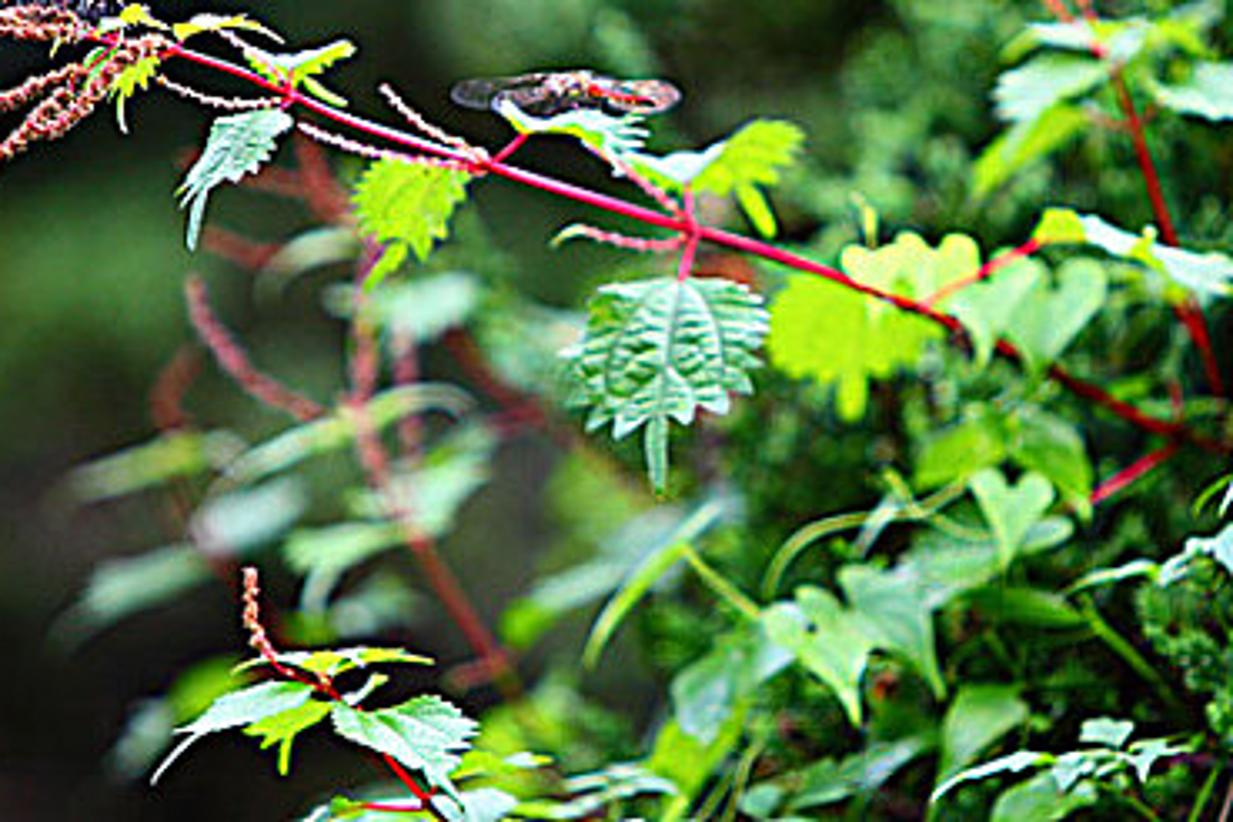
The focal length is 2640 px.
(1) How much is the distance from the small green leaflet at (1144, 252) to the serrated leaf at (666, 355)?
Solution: About 11.1 centimeters.
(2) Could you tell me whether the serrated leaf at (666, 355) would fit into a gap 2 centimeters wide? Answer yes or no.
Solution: no
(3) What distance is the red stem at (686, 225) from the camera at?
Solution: The red stem at (686, 225) sits about 54.0 centimeters away.
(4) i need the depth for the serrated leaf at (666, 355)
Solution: It's 51.8 centimeters away.
